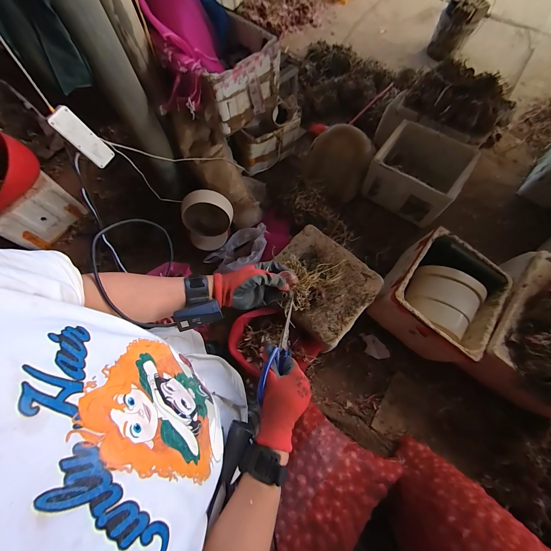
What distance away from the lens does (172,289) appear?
0.399 meters

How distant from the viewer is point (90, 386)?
0.215 meters

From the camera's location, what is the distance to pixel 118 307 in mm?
361

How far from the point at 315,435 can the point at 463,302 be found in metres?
0.840

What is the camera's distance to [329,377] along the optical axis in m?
1.330

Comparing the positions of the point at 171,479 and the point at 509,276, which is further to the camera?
the point at 509,276

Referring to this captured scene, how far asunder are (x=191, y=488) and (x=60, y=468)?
119 mm

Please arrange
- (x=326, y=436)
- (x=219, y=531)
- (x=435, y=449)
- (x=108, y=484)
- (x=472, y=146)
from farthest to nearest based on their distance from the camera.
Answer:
(x=472, y=146) → (x=435, y=449) → (x=326, y=436) → (x=219, y=531) → (x=108, y=484)

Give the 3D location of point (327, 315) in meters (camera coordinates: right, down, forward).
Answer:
(0.226, 0.172, 1.083)

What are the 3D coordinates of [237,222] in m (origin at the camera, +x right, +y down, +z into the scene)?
(-0.223, -0.310, 1.466)

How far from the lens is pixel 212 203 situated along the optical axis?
115.6 centimetres

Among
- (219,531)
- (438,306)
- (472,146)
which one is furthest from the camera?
(472,146)

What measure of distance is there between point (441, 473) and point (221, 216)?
1.461 m

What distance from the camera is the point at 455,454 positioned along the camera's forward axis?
1236 mm

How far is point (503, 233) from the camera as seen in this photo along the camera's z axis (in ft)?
5.419

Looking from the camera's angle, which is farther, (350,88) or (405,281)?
(350,88)

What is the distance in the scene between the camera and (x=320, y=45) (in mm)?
2052

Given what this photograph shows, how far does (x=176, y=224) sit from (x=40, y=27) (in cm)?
93.9

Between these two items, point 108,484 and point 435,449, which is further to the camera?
point 435,449

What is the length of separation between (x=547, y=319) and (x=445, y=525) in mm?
865

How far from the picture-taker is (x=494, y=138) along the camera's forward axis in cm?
196.2

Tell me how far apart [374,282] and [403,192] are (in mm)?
707

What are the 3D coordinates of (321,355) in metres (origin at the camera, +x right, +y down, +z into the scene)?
(0.249, 0.434, 1.342)
